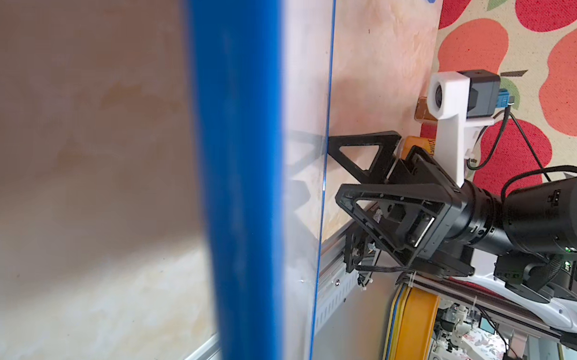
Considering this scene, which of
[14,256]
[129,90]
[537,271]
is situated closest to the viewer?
[14,256]

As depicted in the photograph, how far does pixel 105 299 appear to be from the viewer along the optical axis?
170 millimetres

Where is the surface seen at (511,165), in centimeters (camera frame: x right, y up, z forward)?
(47.4, 2.8, 63.0)

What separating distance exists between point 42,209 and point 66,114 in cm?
3.8

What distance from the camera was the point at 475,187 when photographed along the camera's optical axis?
27.8 centimetres

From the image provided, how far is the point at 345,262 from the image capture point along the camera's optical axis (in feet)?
1.46

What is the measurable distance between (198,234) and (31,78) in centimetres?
11.2

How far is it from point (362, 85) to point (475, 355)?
4.040 ft

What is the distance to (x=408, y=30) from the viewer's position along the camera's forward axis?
0.46 metres

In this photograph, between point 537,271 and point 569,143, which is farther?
point 569,143

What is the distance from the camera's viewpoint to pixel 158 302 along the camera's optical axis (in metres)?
0.20

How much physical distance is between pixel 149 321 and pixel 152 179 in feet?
0.27

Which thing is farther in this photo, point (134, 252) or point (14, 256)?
point (134, 252)

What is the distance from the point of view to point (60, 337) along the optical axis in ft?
0.51

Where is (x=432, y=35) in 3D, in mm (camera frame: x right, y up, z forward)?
(270, 251, 579)

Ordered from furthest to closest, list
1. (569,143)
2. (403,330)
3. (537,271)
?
(403,330), (569,143), (537,271)

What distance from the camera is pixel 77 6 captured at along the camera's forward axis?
0.14 metres

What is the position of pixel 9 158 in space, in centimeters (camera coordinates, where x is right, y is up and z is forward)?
(-10.3, 0.7, 12.9)

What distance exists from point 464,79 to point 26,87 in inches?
10.23

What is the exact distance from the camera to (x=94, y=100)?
0.486 ft

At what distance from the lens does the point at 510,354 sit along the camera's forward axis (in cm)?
67.6

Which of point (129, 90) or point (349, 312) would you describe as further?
point (349, 312)

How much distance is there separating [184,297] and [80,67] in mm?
136
